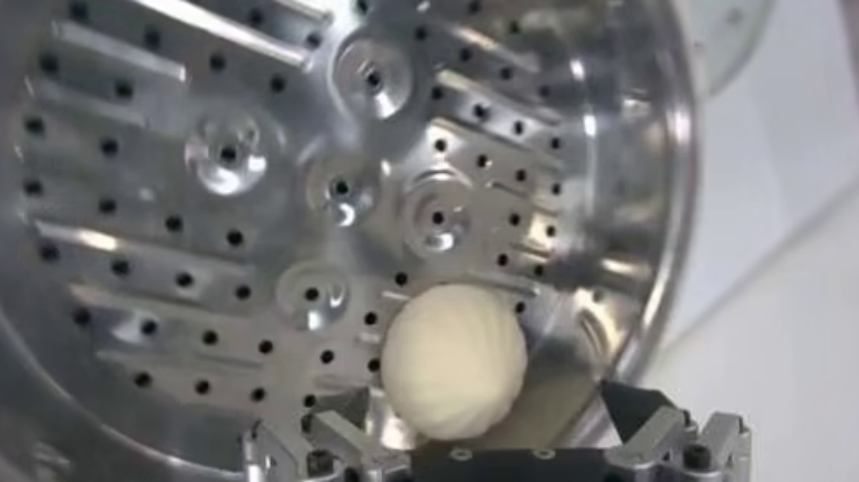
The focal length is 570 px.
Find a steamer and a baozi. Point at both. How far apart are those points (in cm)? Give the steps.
Steamer: pixel (632, 144), depth ≈ 28.5 cm
Baozi: pixel (453, 361), depth ≈ 27.4 cm
Difference across the image ≈ 13.8 cm
Depth difference = 28.5 − 27.4 = 1.1 cm
Total distance = √(difference across the image² + depth difference²) = √(13.8² + 1.1²) = 13.8 cm
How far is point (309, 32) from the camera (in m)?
0.250
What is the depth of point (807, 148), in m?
0.623
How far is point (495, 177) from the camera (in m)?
0.299
